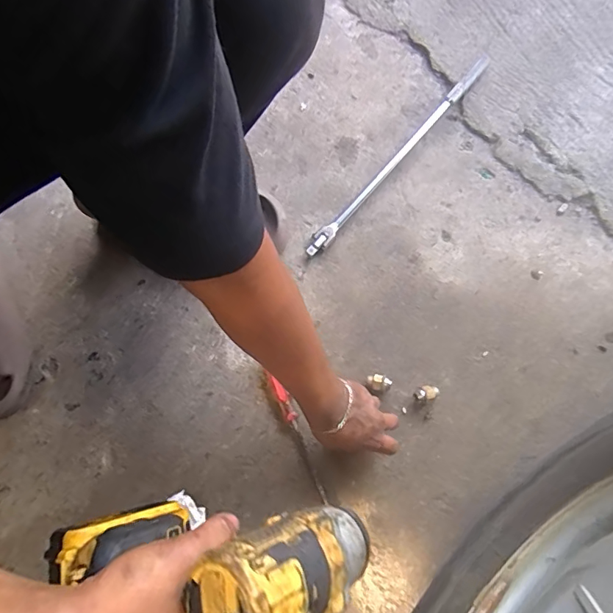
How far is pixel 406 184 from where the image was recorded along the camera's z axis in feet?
2.356

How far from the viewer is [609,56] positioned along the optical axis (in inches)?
28.17

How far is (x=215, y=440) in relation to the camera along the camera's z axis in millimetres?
643

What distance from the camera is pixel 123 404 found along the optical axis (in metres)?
0.655

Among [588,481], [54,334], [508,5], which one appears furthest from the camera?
[508,5]

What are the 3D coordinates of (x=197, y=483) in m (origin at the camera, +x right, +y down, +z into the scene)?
(-0.148, 0.240, 0.629)

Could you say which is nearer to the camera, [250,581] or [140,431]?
[250,581]

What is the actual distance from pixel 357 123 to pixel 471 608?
2.189 feet

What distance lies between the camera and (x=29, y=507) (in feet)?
2.038

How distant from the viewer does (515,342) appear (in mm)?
673

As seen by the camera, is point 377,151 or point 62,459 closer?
point 62,459

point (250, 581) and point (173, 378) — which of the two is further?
point (173, 378)

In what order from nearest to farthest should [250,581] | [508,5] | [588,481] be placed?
1. [250,581]
2. [588,481]
3. [508,5]

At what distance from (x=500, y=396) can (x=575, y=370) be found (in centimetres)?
12.2

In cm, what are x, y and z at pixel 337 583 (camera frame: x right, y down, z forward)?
(1.9, 16.6, 27.8)

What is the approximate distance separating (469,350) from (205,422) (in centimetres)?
39.6

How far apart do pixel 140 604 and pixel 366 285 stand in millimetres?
506

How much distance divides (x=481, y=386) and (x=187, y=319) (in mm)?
442

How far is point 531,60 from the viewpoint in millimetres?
744

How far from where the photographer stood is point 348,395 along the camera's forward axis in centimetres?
53.7

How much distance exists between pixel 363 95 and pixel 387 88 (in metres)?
0.043

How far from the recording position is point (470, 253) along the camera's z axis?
699mm

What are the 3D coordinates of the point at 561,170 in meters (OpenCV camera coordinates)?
(0.409, -0.219, 0.716)
